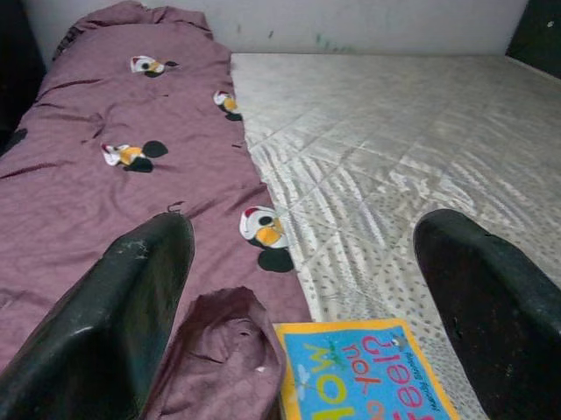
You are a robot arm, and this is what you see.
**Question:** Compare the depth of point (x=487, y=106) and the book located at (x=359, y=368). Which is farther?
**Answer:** point (x=487, y=106)

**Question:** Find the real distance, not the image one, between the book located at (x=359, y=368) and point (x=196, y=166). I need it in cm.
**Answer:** 45.1

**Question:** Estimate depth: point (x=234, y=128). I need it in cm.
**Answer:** 81.8

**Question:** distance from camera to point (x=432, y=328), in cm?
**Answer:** 45.9

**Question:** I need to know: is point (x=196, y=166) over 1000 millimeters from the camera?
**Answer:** No.

